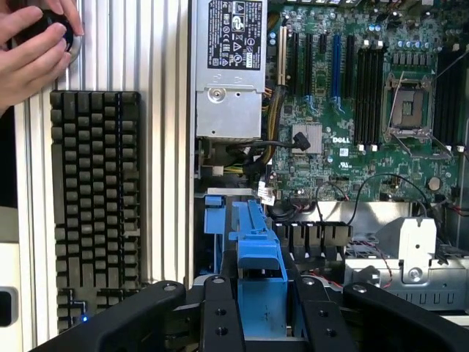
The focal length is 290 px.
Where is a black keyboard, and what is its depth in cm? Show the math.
Location: (95, 205)
Endpoints: (54, 211), (139, 209)
Apparent size = √((139 − 54)² + (211 − 209)²) = 85 px
Actual size ≈ 11.9 cm
Depth = focal length × actual size / apparent size = 290 × 11.9 / 85 = 40.6 cm
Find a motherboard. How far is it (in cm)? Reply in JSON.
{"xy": [352, 111], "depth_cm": 43.3}
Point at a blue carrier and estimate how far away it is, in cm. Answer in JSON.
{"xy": [257, 250], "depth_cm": 12.2}
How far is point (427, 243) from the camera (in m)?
0.369
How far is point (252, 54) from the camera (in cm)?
27.4
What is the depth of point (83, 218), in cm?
41.2
